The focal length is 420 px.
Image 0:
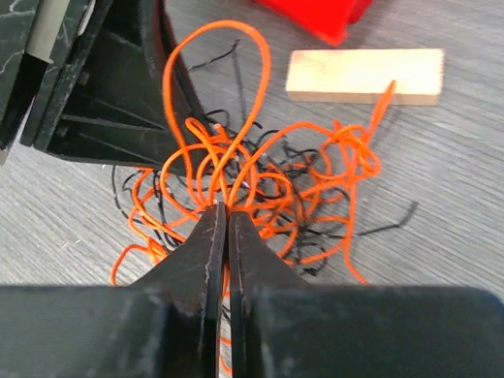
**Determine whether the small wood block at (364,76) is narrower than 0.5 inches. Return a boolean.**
False

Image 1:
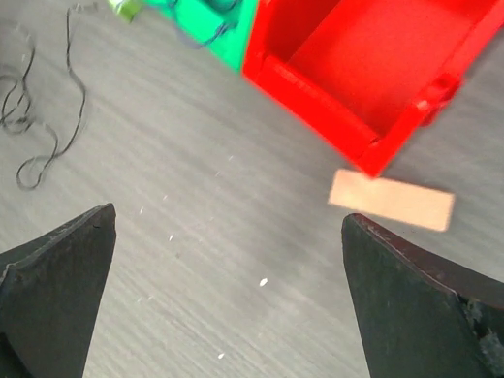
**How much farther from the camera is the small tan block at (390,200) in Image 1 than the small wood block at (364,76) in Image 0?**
2.5 inches

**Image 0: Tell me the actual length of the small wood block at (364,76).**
3.0 inches

